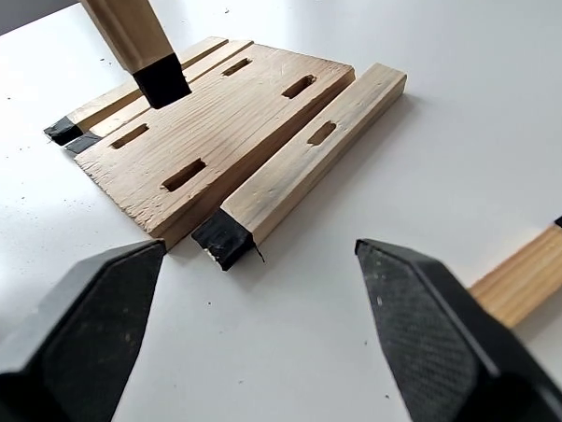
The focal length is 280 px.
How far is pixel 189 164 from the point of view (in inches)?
8.29

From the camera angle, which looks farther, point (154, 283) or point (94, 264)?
point (154, 283)

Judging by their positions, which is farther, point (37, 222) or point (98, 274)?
point (37, 222)

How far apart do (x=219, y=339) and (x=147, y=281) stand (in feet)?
0.268

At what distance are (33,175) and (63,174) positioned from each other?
37 millimetres

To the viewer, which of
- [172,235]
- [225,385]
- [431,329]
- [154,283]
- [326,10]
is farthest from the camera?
[326,10]

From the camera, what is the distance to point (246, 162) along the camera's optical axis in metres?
0.210

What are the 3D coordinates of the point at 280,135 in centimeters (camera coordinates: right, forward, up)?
(-0.1, 22.3, 5.8)

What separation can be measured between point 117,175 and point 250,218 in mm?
119

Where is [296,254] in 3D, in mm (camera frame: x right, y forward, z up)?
(10, 177, -27)

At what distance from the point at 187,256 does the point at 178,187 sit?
53mm

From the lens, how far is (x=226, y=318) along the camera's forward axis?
15.7cm

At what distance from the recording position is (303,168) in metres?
0.197

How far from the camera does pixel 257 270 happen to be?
6.84 inches

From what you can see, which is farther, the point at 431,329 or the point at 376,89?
the point at 376,89

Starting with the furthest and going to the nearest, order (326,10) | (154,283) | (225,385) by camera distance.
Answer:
(326,10), (225,385), (154,283)

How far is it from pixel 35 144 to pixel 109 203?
163 mm

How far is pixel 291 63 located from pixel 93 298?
0.279 meters

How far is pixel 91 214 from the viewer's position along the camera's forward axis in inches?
8.95

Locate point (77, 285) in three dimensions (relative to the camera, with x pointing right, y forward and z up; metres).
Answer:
(-0.045, 0.060, -0.016)

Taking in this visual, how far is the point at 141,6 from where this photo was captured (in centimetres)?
13.4

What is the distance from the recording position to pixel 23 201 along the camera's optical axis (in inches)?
9.82

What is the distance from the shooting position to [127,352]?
71 millimetres
